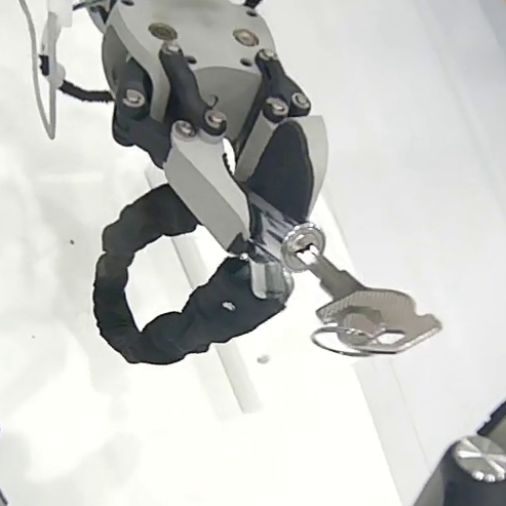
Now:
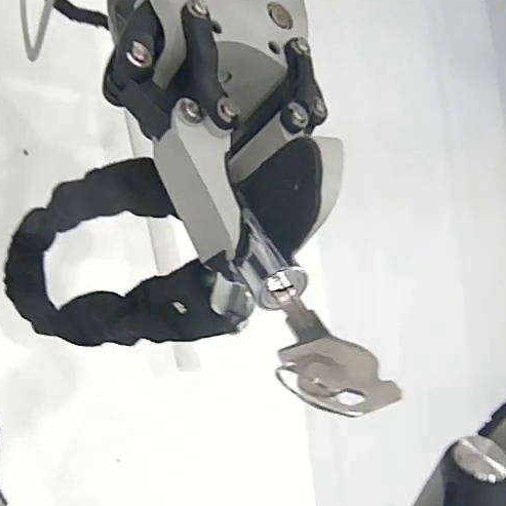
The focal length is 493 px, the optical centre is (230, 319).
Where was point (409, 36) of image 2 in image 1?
[413, 60]
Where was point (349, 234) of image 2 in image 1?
[396, 259]
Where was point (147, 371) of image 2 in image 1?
[212, 417]
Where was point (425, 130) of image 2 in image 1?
[451, 143]
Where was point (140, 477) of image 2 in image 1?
out of view
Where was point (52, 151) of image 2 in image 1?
[95, 234]
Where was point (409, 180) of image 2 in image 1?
[445, 194]
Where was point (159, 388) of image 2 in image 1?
[227, 432]
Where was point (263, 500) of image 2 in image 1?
out of view
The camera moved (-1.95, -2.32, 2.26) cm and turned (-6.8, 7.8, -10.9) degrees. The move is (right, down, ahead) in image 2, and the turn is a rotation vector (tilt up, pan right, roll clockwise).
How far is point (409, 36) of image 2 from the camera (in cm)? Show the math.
Match in image 1: (413, 60)
Lens distortion: too large to triangulate
Estimated depth ≈ 197.3 cm
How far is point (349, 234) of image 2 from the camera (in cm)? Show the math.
Match in image 1: (396, 259)
Lens distortion: small
With the camera's turn undone = (396, 259) rotated by (6.8, -7.8, 10.9) degrees = (340, 228)
Shift in x = 340 − 349 = -9 px, too small to triangulate
Estimated depth ≈ 168.0 cm
